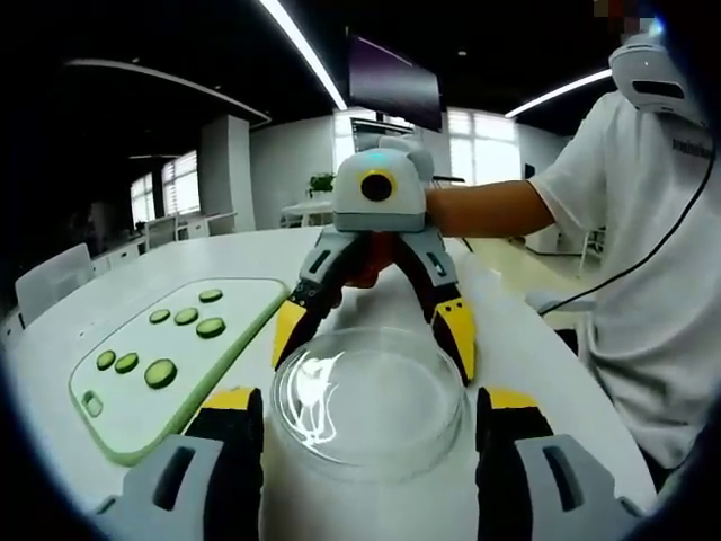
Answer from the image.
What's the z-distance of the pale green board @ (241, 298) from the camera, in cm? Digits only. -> 25.1
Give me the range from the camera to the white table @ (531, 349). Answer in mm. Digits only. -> 148
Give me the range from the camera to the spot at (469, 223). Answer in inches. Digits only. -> 10.9
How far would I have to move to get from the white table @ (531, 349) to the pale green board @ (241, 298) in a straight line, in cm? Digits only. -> 29.6
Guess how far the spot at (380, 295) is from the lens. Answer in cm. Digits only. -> 25.8
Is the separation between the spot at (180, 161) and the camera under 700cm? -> Yes
